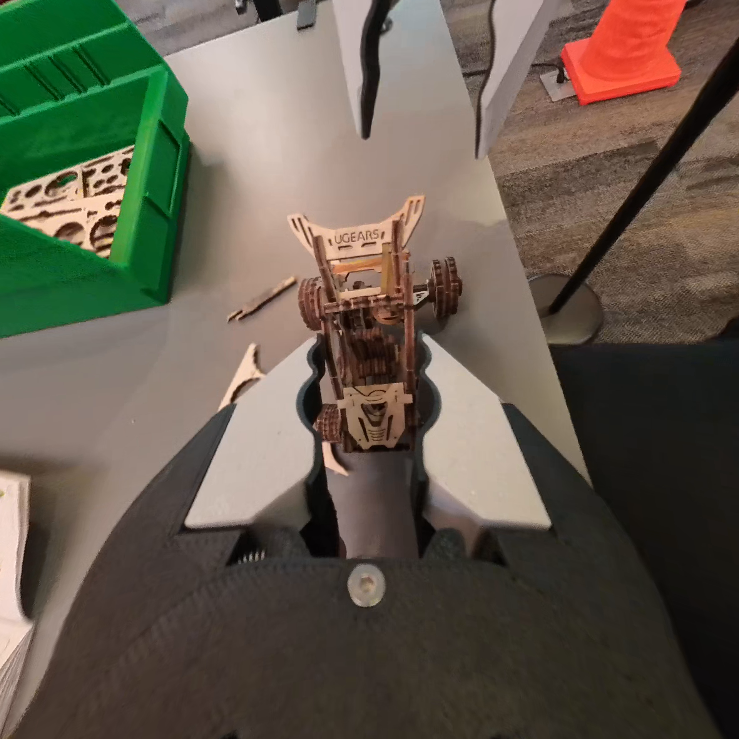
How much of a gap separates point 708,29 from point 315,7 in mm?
1650

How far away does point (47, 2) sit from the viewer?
21.7 centimetres

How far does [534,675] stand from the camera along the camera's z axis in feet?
0.133

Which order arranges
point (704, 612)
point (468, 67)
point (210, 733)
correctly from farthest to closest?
point (468, 67) > point (704, 612) > point (210, 733)

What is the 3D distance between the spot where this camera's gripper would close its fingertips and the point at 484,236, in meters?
0.116

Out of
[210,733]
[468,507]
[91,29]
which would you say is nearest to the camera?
[210,733]

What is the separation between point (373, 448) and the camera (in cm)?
14.4

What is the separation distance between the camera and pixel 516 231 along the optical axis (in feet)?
3.183

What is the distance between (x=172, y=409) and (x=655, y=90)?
1.675m

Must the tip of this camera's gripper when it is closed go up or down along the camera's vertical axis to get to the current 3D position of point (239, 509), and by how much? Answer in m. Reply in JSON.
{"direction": "down", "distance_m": 0.044}

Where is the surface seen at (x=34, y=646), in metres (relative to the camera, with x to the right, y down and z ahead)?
(-0.192, 0.158, 0.177)

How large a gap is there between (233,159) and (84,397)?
23.1 centimetres

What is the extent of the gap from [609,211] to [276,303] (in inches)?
45.11

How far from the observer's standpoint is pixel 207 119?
30.5 cm

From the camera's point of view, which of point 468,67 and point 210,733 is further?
point 468,67

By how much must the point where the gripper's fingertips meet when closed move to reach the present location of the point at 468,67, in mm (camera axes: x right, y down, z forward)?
(398, -1195, 1093)

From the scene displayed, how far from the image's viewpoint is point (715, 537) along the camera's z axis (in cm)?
13.7

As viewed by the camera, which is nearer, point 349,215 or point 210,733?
point 210,733

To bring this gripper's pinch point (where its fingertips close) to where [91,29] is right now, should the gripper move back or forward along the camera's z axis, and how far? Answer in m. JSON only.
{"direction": "forward", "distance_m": 0.079}

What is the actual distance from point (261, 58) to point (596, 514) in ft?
1.516

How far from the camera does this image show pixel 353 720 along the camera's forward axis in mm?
37

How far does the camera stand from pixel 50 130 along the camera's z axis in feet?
0.927

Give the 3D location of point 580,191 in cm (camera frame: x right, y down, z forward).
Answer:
(66.0, -55.8, 97.2)

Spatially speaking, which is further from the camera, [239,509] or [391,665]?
[239,509]

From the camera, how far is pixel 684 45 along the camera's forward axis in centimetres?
107.4

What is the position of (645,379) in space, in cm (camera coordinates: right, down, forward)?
(17.2, 0.6, 19.4)

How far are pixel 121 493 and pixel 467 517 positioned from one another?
0.228m
